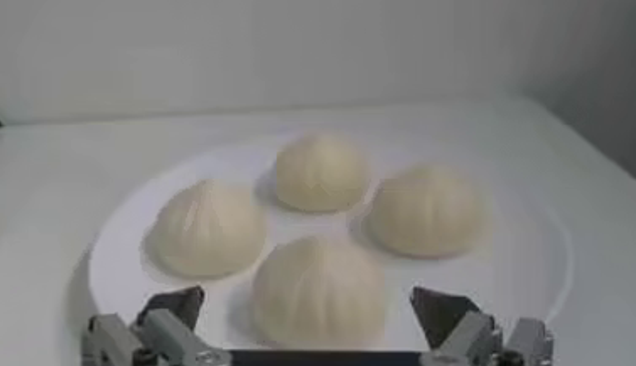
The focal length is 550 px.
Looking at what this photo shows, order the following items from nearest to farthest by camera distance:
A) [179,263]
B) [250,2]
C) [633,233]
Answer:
[179,263], [633,233], [250,2]

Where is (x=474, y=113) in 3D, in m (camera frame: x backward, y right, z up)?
(-0.646, 0.179, 0.080)

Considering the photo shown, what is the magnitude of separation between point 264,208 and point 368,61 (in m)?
0.27

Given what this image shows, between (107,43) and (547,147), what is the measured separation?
48.4cm

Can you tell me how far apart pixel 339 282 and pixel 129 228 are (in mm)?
175

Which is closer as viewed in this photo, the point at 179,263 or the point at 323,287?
the point at 323,287

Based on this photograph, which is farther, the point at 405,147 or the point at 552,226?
the point at 405,147

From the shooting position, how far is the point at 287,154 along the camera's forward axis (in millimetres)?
439

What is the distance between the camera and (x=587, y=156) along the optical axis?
543mm

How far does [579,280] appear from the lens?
37.8cm

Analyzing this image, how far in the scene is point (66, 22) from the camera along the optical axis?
1.939ft

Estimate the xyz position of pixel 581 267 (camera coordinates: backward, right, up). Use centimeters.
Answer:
(-39.1, 17.9, -5.7)

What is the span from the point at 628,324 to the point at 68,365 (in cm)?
33.0

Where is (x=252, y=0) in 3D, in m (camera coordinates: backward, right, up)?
(-0.595, -0.073, 0.199)

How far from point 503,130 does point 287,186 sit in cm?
28.2

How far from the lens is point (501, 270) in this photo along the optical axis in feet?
1.20

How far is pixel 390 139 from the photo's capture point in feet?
1.77

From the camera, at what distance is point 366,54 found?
63.5 centimetres

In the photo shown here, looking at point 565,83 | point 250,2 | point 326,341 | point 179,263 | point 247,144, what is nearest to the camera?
point 326,341

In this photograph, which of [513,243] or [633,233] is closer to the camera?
[513,243]

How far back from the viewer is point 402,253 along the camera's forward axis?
395 millimetres

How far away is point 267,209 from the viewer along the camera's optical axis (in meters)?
0.45

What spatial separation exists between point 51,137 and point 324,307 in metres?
0.46
